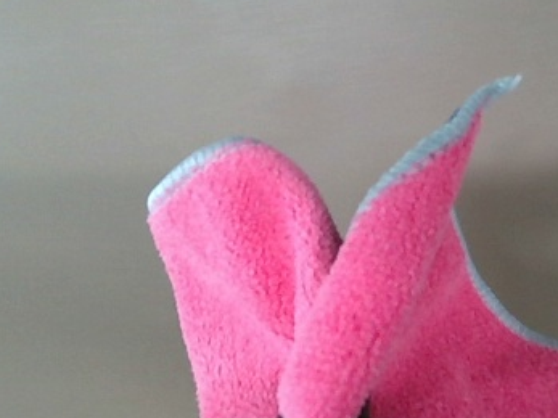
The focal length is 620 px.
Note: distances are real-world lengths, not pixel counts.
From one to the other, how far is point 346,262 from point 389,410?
0.041 metres

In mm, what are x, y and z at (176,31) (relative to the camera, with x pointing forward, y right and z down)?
(377, -60, -106)

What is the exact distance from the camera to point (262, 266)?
0.181 metres

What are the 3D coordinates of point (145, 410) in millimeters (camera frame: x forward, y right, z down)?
(438, -86, 133)

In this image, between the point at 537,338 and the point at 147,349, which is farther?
the point at 147,349

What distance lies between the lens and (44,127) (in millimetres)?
419

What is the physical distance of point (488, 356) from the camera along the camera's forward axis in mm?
171

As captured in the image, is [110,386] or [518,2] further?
[110,386]

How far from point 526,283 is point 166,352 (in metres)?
0.233

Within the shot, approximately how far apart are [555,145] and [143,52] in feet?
0.811

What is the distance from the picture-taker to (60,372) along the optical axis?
1.488 ft

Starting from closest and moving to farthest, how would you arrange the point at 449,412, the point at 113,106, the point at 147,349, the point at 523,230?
the point at 449,412 → the point at 523,230 → the point at 113,106 → the point at 147,349

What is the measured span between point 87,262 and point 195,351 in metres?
0.257

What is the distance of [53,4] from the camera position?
0.399 m

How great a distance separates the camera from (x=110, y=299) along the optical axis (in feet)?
1.408

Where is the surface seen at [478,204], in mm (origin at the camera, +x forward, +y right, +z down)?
(340, 112, -2)

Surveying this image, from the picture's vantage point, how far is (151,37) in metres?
0.383

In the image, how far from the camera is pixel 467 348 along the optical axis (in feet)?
0.556

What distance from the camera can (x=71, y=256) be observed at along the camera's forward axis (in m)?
0.432

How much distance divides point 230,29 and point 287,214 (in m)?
0.218

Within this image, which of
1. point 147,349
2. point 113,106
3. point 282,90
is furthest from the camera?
point 147,349

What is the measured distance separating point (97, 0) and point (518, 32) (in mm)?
250

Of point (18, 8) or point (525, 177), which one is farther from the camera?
point (18, 8)
